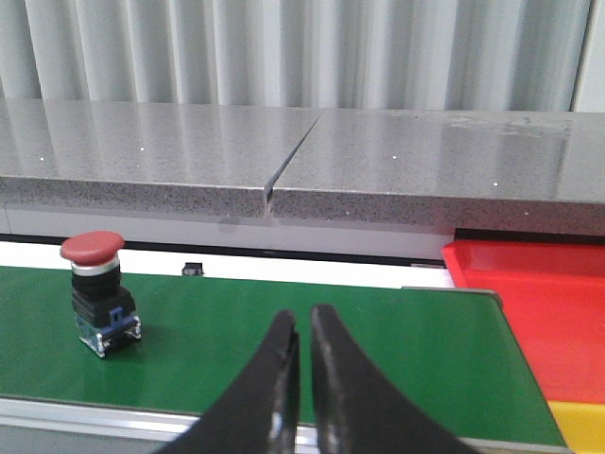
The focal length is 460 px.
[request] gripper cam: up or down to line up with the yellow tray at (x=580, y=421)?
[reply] down
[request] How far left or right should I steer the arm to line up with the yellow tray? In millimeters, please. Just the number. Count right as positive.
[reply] 187
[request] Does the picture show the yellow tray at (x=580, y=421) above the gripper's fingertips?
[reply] no
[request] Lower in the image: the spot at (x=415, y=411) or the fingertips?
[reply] the spot at (x=415, y=411)
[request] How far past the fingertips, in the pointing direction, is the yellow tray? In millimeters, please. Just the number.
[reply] 152
